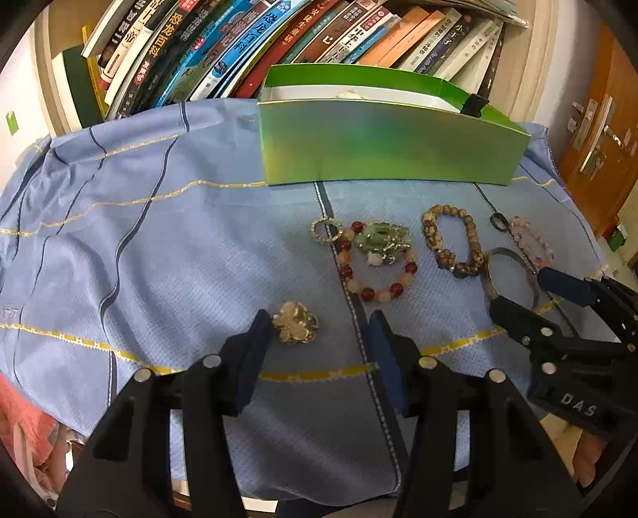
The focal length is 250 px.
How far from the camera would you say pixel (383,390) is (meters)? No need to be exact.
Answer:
0.11
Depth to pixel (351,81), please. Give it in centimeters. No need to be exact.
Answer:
29
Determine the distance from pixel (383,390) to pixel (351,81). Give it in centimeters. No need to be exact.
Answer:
37
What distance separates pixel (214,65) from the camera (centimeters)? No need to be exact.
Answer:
26
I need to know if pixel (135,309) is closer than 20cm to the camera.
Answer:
yes
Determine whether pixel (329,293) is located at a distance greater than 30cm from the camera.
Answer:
no
